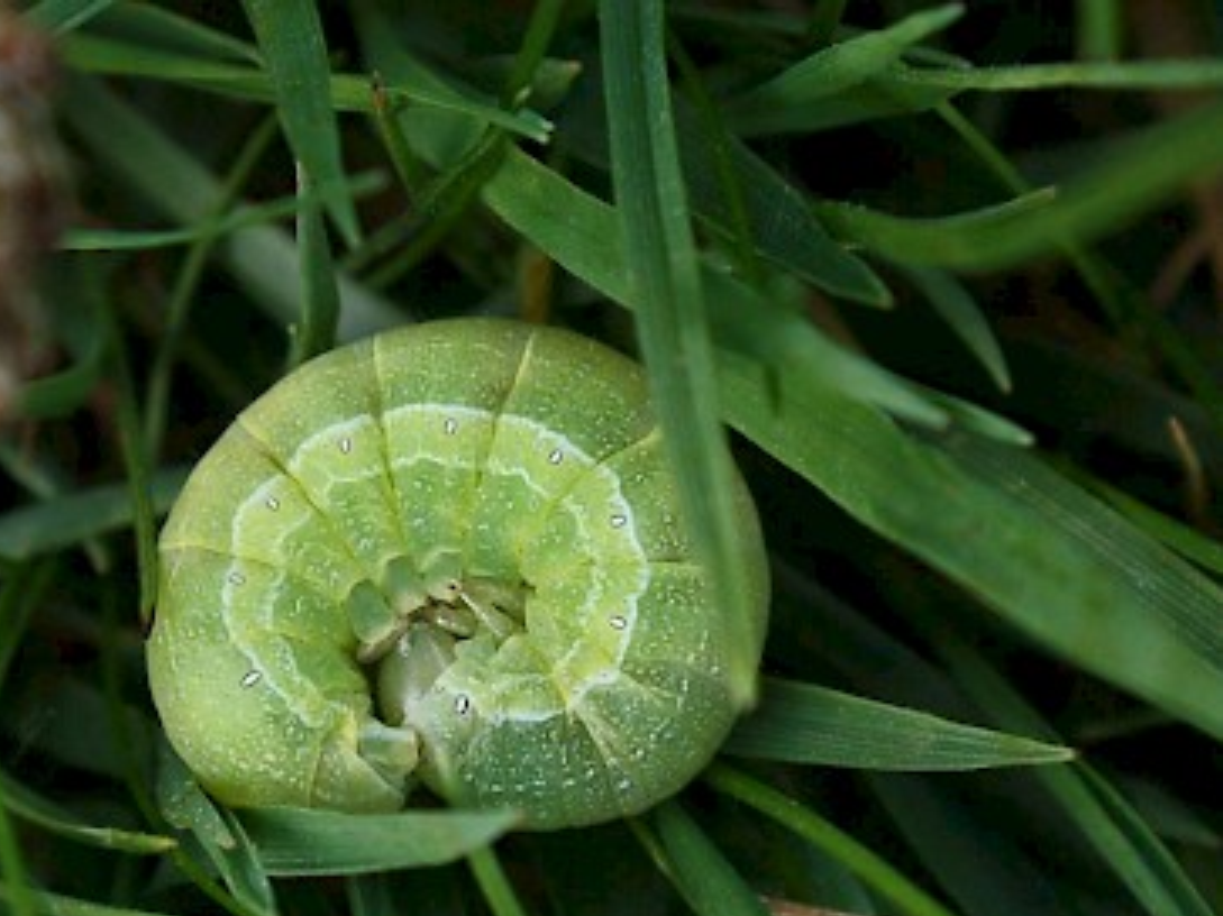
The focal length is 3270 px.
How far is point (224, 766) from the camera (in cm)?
9.6
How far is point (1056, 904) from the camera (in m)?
0.107
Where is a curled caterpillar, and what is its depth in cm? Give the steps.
Location: (446, 584)
Endpoints: (163, 591), (763, 584)
Size in pixels = √((763 − 163)² + (591 − 584)²) = 600 px
True size ≈ 1.8 cm
Depth = focal length × true size ÷ size in pixels = 3270 × 1.8 ÷ 600 = 9.8 cm
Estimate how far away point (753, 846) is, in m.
0.104
